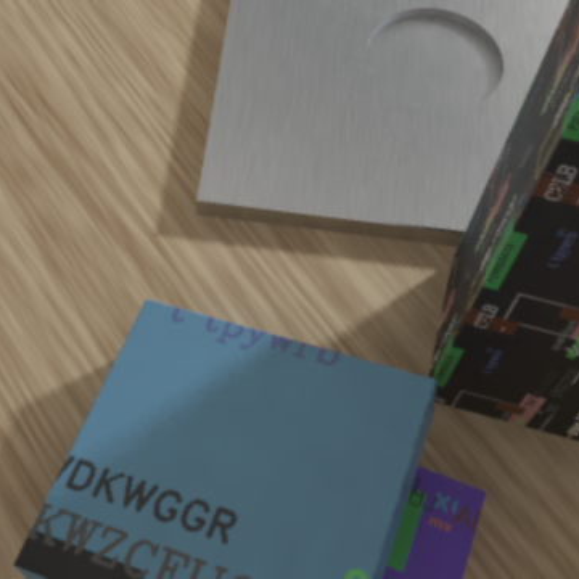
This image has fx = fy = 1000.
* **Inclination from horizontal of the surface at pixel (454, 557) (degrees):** 0°
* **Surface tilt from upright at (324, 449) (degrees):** 80°
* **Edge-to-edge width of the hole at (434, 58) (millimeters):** 48 mm
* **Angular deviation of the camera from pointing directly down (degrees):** 30°
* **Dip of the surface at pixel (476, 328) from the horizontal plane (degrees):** 90°
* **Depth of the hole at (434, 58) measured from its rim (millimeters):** 4 mm
